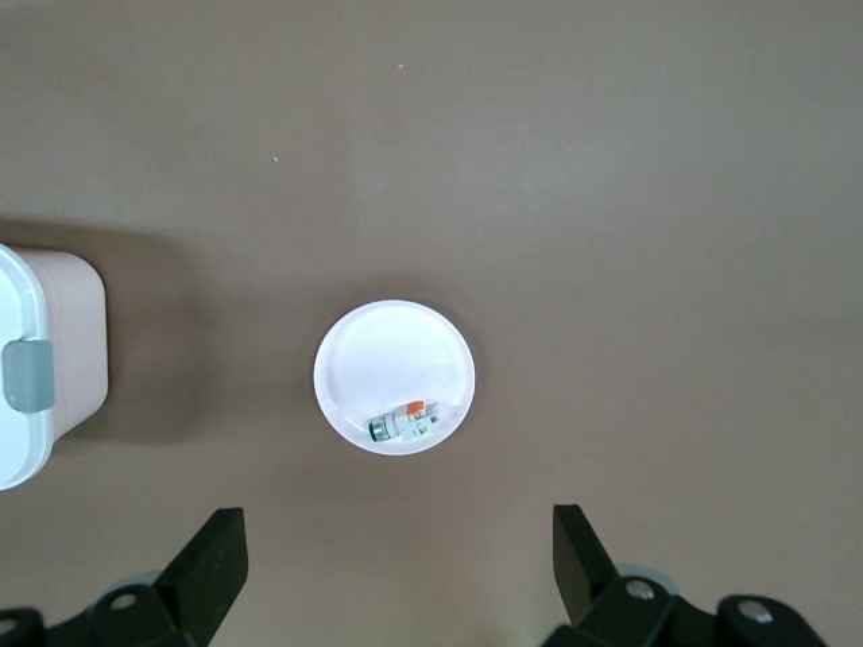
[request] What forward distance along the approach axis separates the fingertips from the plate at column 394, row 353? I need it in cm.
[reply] roughly 44.1 centimetres
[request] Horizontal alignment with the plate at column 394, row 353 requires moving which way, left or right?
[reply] left
